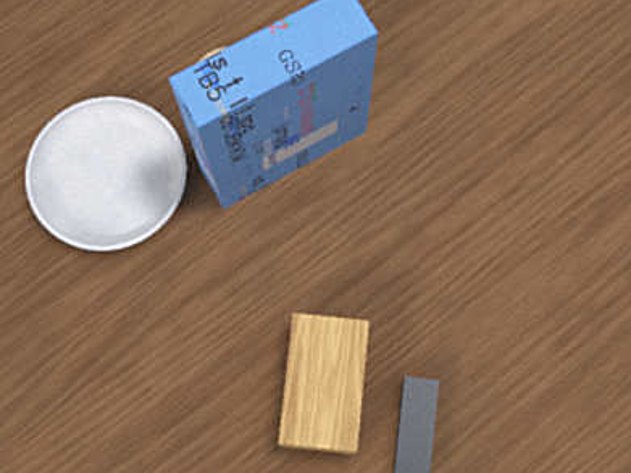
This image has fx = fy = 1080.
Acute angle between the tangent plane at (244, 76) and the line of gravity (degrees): 90
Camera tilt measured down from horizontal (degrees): 76
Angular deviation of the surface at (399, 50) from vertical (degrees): 90
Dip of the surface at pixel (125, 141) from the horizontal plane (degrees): 0
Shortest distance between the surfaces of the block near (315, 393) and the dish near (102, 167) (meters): 0.108
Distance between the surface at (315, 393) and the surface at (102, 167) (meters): 0.218
